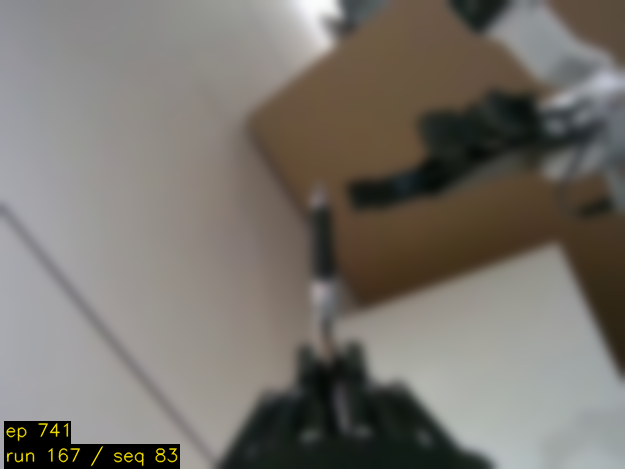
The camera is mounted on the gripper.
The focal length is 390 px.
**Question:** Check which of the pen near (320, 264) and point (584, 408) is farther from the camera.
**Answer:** point (584, 408)

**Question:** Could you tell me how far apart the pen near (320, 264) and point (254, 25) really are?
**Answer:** 103.1 cm

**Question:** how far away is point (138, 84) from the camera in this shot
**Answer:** 65.9 cm

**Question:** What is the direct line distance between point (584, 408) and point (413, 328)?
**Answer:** 31.3 cm

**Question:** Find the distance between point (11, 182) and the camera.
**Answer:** 47.0 cm

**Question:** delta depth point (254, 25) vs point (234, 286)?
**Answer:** 33.6 cm

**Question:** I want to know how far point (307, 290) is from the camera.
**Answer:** 85.8 cm

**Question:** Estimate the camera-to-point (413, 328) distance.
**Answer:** 71.7 cm

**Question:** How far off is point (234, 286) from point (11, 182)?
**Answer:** 36.2 cm

